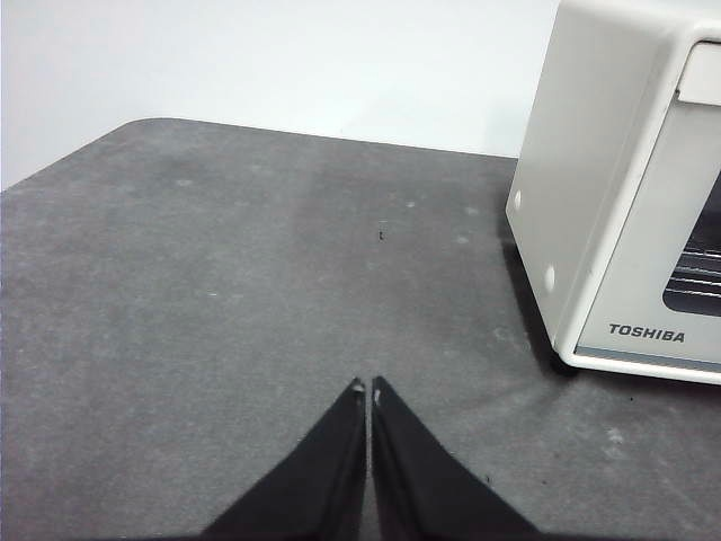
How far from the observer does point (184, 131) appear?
684 mm

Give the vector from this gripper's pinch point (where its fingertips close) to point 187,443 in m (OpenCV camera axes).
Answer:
(-0.092, 0.057, 0.133)

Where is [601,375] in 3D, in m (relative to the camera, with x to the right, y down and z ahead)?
(0.149, 0.067, 0.330)

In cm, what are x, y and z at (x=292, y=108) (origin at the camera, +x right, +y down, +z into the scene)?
(-10.4, -22.0, 69.3)

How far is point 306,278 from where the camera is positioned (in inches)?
15.62

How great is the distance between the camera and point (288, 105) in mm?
691

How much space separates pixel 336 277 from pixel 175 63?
1.468 ft

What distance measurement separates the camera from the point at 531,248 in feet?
1.220

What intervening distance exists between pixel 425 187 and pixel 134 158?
1.088 ft

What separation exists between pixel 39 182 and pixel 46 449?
355 millimetres

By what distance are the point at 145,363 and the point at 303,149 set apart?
0.420 meters

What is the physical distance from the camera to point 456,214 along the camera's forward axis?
526 millimetres

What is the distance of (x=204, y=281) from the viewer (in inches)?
15.06

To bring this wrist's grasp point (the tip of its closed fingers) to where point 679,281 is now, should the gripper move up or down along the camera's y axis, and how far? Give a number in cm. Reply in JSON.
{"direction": "up", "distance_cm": 2.4}

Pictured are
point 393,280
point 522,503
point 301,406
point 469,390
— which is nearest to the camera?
point 522,503

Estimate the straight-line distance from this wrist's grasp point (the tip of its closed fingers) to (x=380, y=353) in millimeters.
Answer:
208

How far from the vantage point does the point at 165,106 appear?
0.701 m

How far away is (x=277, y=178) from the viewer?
0.569 metres

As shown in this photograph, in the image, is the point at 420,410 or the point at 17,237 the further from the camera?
the point at 17,237

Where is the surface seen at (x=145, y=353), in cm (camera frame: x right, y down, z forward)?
(-13.5, 5.0, 31.0)

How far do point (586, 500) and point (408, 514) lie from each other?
8.62 inches

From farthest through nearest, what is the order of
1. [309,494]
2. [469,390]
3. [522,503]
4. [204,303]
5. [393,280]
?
1. [393,280]
2. [204,303]
3. [469,390]
4. [522,503]
5. [309,494]

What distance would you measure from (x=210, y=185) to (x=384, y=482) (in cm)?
49.2

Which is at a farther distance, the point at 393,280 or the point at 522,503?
the point at 393,280

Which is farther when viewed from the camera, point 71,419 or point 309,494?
point 71,419

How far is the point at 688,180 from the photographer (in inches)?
9.28

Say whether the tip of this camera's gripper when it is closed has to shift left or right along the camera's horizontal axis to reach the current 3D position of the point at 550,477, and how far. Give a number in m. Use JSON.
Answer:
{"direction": "right", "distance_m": 0.090}
